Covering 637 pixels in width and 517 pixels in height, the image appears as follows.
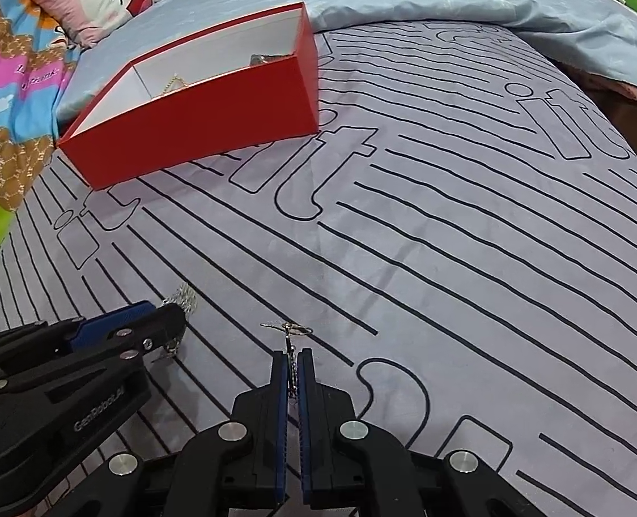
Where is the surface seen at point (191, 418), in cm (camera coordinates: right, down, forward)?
(-6.2, 8.0, 15.4)

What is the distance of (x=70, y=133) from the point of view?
25.9 cm

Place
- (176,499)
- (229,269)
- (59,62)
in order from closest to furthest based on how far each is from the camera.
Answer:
(176,499) → (229,269) → (59,62)

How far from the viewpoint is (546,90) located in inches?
9.43

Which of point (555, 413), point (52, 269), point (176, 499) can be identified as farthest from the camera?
point (52, 269)

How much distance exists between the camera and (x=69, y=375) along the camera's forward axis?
0.287ft

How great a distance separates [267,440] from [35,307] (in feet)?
0.893

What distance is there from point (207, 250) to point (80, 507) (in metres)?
0.180

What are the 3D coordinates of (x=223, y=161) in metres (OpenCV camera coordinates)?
(-0.073, -0.077, 0.261)

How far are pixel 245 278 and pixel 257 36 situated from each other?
11.96 inches

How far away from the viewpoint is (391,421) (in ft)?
0.449

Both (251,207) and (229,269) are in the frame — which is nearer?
(229,269)

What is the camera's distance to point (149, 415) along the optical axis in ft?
0.517

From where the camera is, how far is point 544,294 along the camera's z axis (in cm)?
15.0

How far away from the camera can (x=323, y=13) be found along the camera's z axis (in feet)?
1.203

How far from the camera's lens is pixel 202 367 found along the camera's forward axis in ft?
0.556

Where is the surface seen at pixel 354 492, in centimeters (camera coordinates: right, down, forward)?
(0.9, 5.1, 6.5)

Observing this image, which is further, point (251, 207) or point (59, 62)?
point (59, 62)

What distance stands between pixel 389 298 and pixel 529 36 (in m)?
0.461

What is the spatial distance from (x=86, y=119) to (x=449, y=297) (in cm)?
35.8

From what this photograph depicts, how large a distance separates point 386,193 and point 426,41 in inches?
9.82

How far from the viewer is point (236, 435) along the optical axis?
0.073 metres

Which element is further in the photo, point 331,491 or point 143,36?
point 143,36
